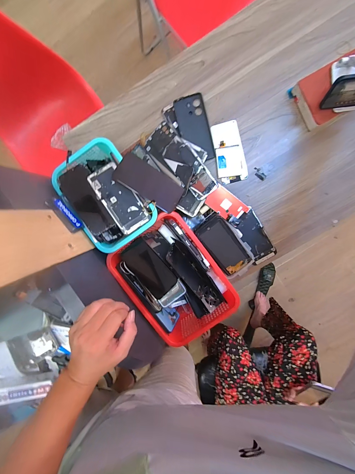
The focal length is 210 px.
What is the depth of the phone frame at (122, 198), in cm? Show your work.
Endpoints: (98, 169), (139, 228)
Physical span ≈ 16.1 cm
Span in the image = sqrt((139 - 98)^2 + (228 - 169)^2) = 72 px
Distance from the camera = focal length * physical span / span in the image = 210 * 16.1 / 72 = 47.0 cm
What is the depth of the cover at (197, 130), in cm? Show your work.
Endpoints: (190, 95), (207, 159)
Physical span ≈ 17.4 cm
Span in the image = sqrt((207 - 190)^2 + (159 - 95)^2) = 66 px
Distance from the camera = focal length * physical span / span in the image = 210 * 17.4 / 66 = 55.4 cm
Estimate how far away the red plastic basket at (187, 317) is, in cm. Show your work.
Endpoints: (158, 214), (233, 314)
Physical span ≈ 31.8 cm
Span in the image = sqrt((233 - 158)^2 + (314 - 214)^2) = 125 px
Distance from the camera = focal length * physical span / span in the image = 210 * 31.8 / 125 = 53.4 cm
